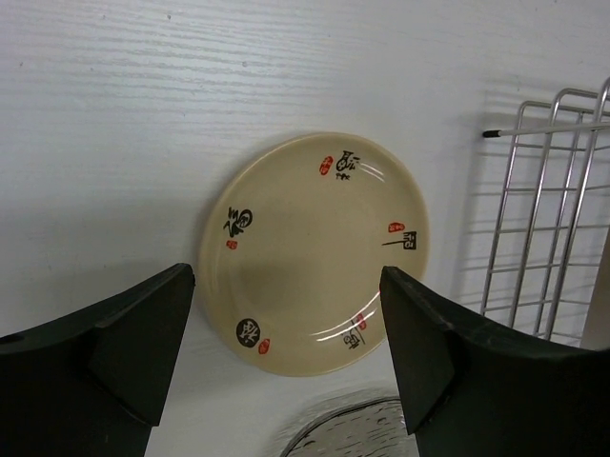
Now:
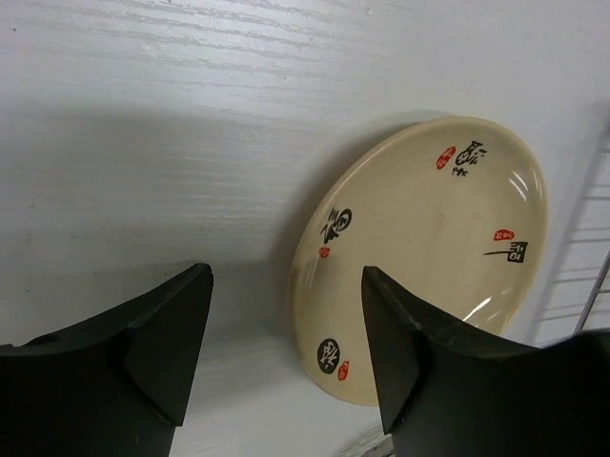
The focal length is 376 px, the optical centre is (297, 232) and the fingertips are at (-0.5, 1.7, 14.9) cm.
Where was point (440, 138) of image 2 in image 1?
[316, 149]
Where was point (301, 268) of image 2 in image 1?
[210, 257]
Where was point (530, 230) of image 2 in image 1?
[415, 221]
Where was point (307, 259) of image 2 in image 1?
[214, 250]
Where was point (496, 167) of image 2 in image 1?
[372, 171]
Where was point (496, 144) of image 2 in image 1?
[364, 152]
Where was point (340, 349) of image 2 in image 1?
[260, 328]
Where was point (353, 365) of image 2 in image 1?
[274, 342]
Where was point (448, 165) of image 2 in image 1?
[330, 171]
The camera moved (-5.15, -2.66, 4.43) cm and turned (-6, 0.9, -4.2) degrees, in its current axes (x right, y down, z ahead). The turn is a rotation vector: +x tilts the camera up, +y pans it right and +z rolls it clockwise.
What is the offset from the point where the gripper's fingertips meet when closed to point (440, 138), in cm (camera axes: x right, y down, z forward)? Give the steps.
In image 1: (316, 149)
Lens distortion: small
Without the rotation = (316, 149) rotated by (6, -0.9, 4.2) degrees = (318, 108)
Parallax in x = 318 - 440 = -122 px
Pixels from centre = 318 - 297 = 21 px
Depth = (focal length · move right - pixels from centre · move ahead) / parallax = (376 · (-5.15) - 21 · 4.43) / (-122) = (-1936.4 - 93.03) / (-122) = -2029.43 / (-122) = 16.6 cm
Right of the camera = (x - centre x) · depth / focal length = (440 - 297) · 16.6 / 376 = 6.3 cm
Down from the camera = (y - centre y) · depth / focal length = (138 - 232) · 16.6 / 376 = -4.2 cm
Offset = (right, down, depth) - fingertips = (6.3, -4.2, 16.6) - (-0.5, 1.7, 14.9) = (6.8, -5.9, 1.7) cm
Between the fingers? no
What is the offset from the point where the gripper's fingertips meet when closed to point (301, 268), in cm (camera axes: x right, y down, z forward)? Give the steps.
In image 1: (210, 257)
Lens distortion: small
Without the rotation = (210, 257) rotated by (6, -0.9, 4.2) degrees = (204, 211)
Parallax in x = 204 - 301 = -97 px
Pixels from centre = 204 - 297 = -93 px
Depth = (focal length · move right - pixels from centre · move ahead) / parallax = (376 · (-5.15) - (-93) · 4.43) / (-97) = (-1936.4 - (-411.99)) / (-97) = -1524.41 / (-97) = 15.7 cm
Right of the camera = (x - centre x) · depth / focal length = (301 - 297) · 15.7 / 376 = 0.2 cm
Down from the camera = (y - centre y) · depth / focal length = (268 - 232) · 15.7 / 376 = 1.5 cm
Offset = (right, down, depth) - fingertips = (0.2, 1.5, 15.7) - (-0.5, 1.7, 14.9) = (0.7, -0.2, 0.8) cm
Between the fingers? maybe
